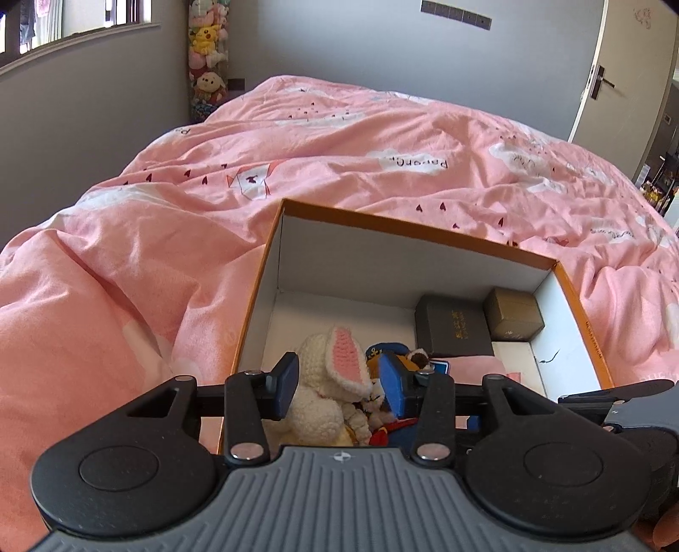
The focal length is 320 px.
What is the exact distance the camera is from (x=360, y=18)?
1.40 metres

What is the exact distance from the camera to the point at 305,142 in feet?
1.84

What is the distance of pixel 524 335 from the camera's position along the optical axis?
1.014 feet

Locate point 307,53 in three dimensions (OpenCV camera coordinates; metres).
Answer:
(-0.210, -1.451, 1.601)

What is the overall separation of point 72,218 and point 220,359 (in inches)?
9.65

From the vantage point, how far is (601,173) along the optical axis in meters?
0.89

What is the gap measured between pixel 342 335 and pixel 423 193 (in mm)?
381

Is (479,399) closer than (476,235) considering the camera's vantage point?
Yes

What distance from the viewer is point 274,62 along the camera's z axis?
5.453 feet

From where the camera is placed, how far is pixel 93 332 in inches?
7.67

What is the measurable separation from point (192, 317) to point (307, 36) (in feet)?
6.60

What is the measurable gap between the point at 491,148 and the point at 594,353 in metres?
0.62

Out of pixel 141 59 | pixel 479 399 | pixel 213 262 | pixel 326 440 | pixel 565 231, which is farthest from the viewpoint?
pixel 141 59

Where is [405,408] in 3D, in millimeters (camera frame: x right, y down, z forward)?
(22, 42, 101)

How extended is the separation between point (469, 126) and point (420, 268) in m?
0.62

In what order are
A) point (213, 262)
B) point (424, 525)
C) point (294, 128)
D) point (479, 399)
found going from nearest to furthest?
point (424, 525) → point (479, 399) → point (213, 262) → point (294, 128)

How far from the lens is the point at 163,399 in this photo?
8.1 cm

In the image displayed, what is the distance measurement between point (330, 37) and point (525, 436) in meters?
2.13

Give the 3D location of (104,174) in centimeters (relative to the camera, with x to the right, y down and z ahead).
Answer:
(-116.1, -53.9, 116.7)

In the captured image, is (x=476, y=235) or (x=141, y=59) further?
(x=141, y=59)

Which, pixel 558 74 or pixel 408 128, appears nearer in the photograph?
pixel 408 128

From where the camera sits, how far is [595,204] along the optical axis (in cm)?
63.9

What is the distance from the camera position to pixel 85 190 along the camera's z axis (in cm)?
106.4
